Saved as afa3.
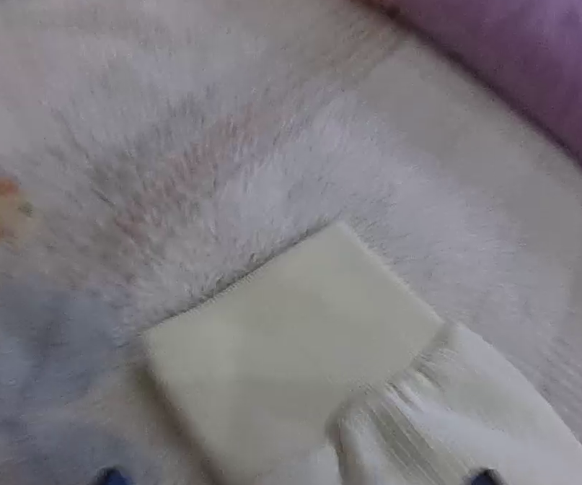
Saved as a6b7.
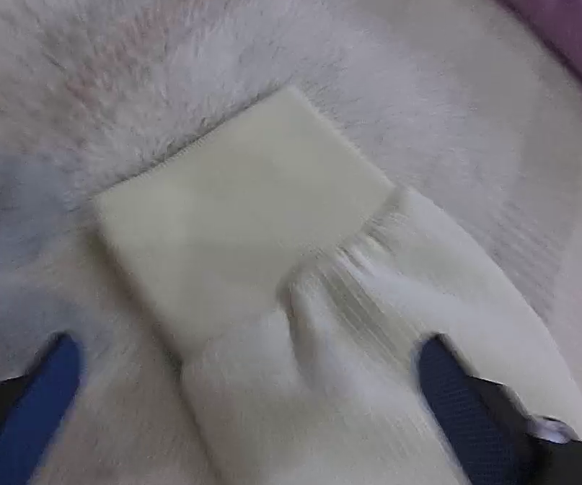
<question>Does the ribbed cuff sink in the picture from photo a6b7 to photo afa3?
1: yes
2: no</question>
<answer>1</answer>
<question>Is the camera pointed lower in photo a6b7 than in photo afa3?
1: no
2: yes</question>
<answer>2</answer>
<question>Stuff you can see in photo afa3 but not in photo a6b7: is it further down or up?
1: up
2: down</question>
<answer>1</answer>
